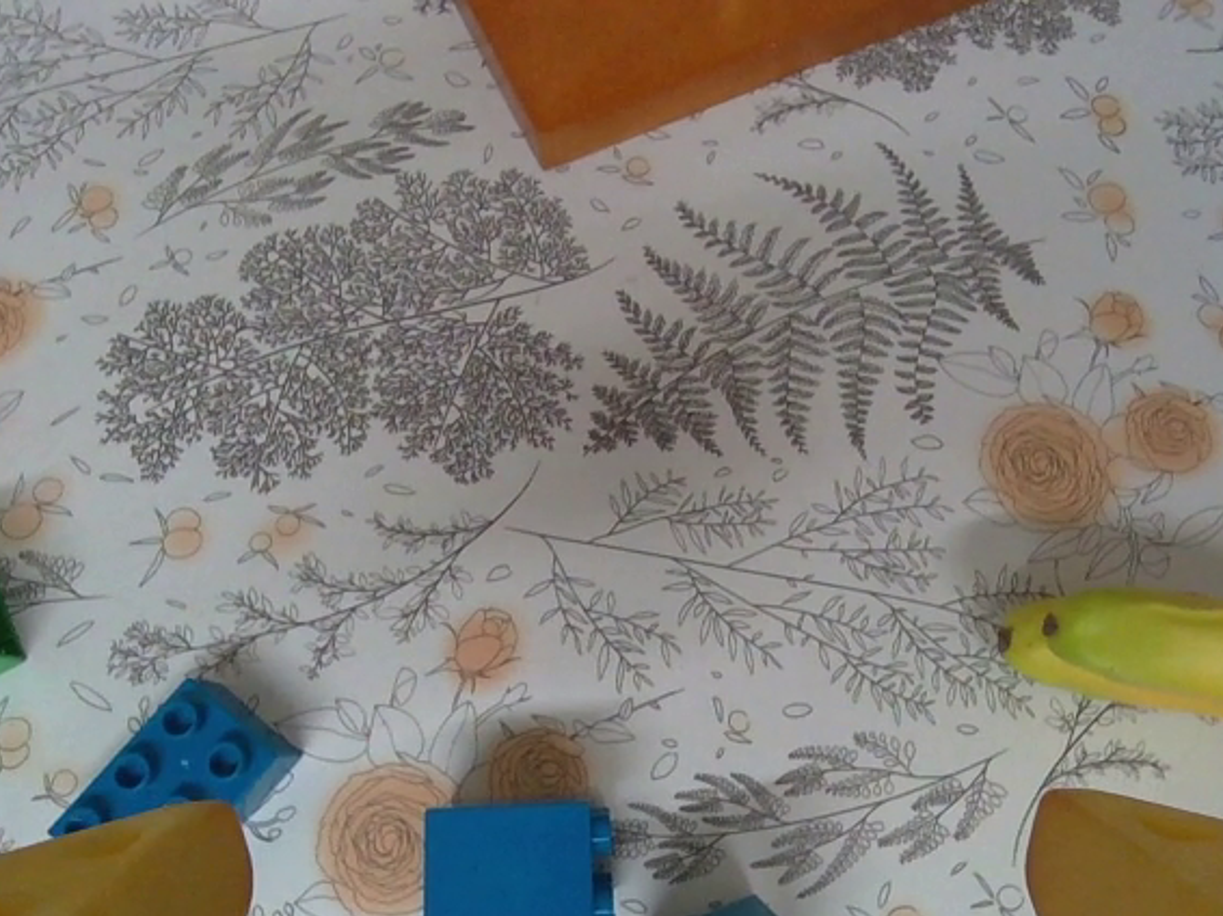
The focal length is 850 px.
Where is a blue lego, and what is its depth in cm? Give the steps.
Location: (511, 880)
Edge pixels: (424, 878), (610, 878)
Size in the image = 610 - 424 = 186 px
True size ≈ 4.4 cm
Distance from the camera = focal length · true size / size in the image = 850 · 4.4 / 186 = 20.1 cm
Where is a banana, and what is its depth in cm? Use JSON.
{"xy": [1154, 649], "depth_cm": 18.8}
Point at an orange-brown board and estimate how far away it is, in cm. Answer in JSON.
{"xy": [593, 74], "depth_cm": 26.7}
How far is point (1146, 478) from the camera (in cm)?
25.3
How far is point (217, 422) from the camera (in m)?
0.252
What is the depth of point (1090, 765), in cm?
23.1
